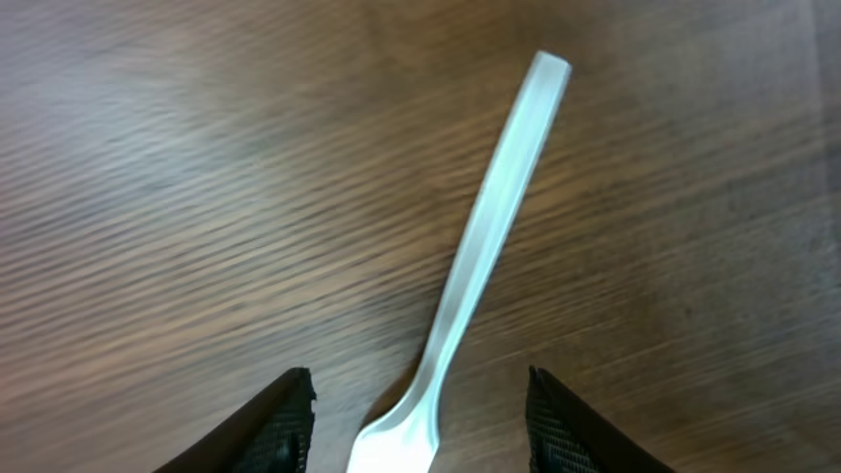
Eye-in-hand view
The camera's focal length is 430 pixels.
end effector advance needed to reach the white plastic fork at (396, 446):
21mm
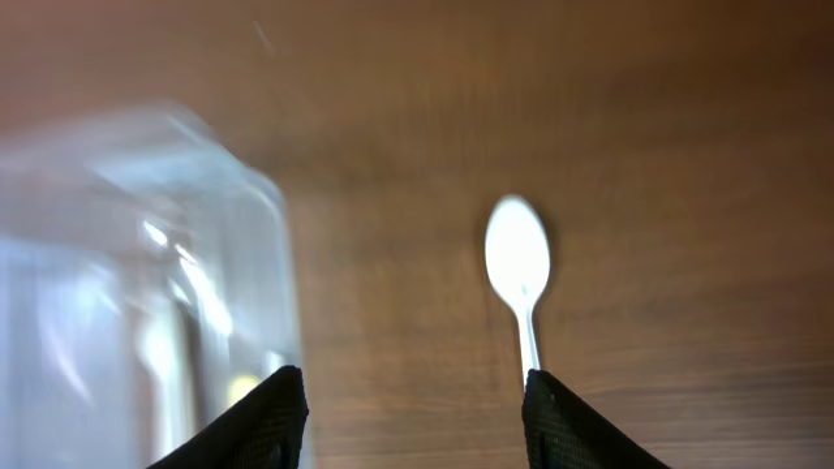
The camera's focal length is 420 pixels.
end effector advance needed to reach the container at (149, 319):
180mm
